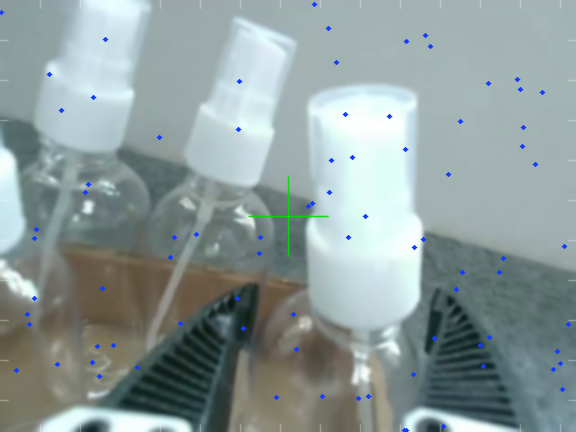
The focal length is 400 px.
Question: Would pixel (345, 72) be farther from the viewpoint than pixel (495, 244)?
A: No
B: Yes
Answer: A

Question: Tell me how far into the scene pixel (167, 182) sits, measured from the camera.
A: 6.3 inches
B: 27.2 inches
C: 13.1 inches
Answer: C

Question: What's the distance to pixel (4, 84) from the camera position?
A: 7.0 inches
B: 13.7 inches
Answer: B

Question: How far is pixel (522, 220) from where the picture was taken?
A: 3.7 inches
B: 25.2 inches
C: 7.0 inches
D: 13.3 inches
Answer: D

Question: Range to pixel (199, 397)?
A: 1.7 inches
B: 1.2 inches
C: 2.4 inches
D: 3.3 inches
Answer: D

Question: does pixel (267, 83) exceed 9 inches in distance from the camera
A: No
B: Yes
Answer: A

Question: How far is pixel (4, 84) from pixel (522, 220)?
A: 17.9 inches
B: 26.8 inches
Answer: A

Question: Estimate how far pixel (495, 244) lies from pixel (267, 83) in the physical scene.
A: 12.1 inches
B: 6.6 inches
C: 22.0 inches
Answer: A

